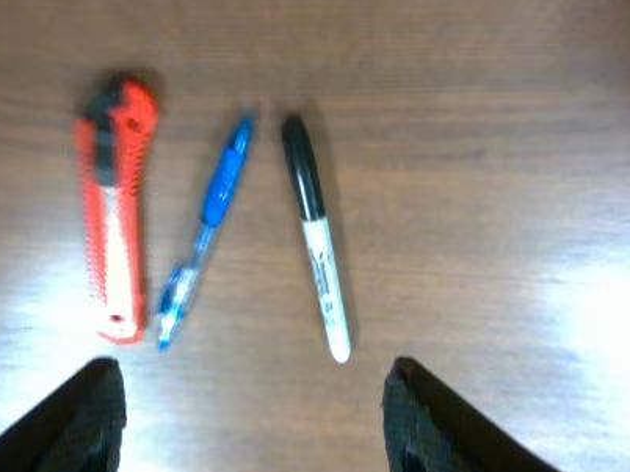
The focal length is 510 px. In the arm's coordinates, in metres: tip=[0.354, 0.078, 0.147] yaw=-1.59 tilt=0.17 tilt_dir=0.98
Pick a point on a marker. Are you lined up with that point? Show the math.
Marker: pixel (298, 151)
Going straight down, the gripper lands at: (305, 159)
Offset right in the picture ≈ -0.003 m
Offset up in the picture ≈ 0.003 m
Picture right, in the arm's axes = (cos(yaw), sin(yaw)) = (cos(-1.59), sin(-1.59)) = (-0.019, -1.000)
Picture up, in the arm's axes = (-sin(yaw), cos(yaw)) = (1.000, -0.019)
Move = offset right × picture right + offset up × picture up = -0.003 × (-0.019, -1.000) + 0.003 × (1.000, -0.019) = (0.003, 0.003) m
New position = tip + move = (0.354, 0.078) + (0.003, 0.003) = (0.357, 0.081) m
Length of the move = √(0.003² + 0.003²) = 0.004 m
Lined up (within 0.02 m)? 0.004 < 0.02, so yes
